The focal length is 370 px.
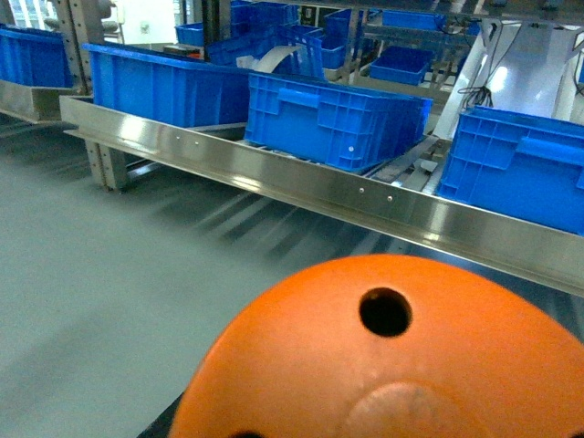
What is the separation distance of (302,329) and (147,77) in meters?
0.974

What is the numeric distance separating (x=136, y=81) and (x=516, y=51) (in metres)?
1.483

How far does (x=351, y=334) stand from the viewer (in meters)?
0.069

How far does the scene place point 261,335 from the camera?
0.073m

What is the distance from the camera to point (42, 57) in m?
1.150

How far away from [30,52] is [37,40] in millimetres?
44

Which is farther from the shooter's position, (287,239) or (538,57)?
(538,57)

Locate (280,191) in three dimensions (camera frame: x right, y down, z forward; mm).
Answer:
(-34, -78, 806)

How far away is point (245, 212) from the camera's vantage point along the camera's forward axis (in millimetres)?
1338

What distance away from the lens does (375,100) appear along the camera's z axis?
76.9 centimetres

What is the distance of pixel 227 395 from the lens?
66mm

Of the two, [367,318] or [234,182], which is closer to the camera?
[367,318]

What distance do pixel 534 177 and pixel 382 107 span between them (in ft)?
1.113

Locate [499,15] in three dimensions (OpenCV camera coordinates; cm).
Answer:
(68.7, -71.0, 121.4)

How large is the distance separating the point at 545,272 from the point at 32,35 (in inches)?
57.92

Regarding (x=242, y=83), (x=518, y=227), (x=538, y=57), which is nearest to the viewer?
(x=518, y=227)

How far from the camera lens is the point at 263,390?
6.5 cm

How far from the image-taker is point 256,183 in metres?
0.828

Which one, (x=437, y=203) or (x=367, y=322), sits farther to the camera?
(x=437, y=203)

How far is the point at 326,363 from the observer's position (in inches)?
2.59

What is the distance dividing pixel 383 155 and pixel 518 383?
0.925m

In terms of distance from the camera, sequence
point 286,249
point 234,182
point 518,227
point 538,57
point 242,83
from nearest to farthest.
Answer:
1. point 518,227
2. point 234,182
3. point 242,83
4. point 286,249
5. point 538,57

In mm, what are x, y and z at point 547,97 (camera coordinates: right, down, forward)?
(1053, -540, 1502)
